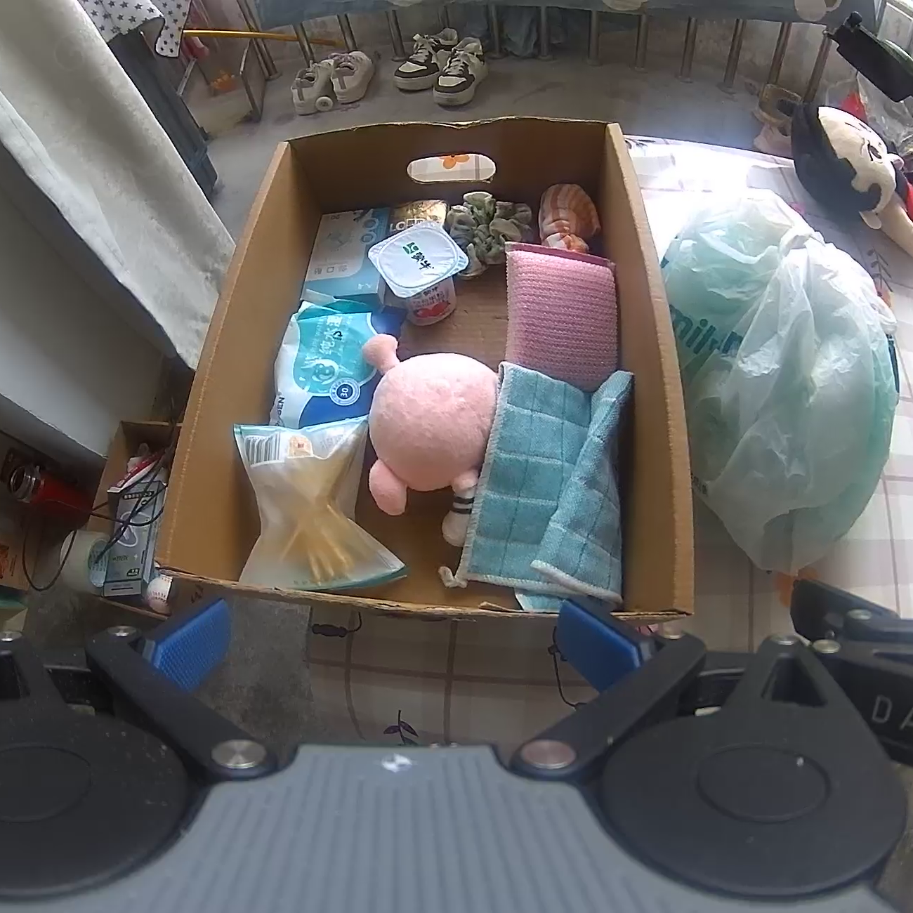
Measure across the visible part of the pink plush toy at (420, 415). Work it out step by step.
Actual span ~ 11.0 cm
Edges: (396, 515), (435, 353)
Apparent span = sqrt((435 - 396)**2 + (515 - 353)**2) = 167 px
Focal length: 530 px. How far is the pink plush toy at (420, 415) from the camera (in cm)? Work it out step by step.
Depth = focal length * actual span / apparent span = 530 * 11.0 / 167 = 34.9 cm
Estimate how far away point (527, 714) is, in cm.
33.2
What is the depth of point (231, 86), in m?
1.311
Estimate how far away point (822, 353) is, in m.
0.217
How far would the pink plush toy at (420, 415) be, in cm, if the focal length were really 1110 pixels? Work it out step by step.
Depth = focal length * actual span / apparent span = 1110 * 11.0 / 167 = 73.1 cm
